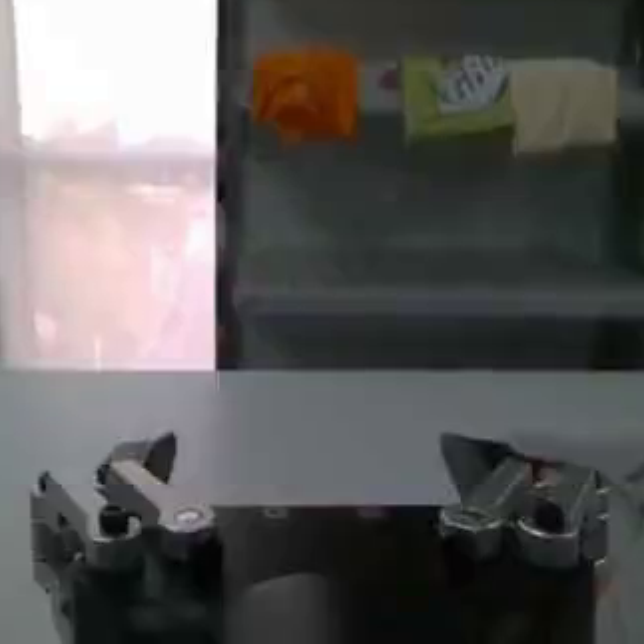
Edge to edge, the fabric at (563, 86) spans nineteen centimetres.
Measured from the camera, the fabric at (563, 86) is one hundred fifteen centimetres away.
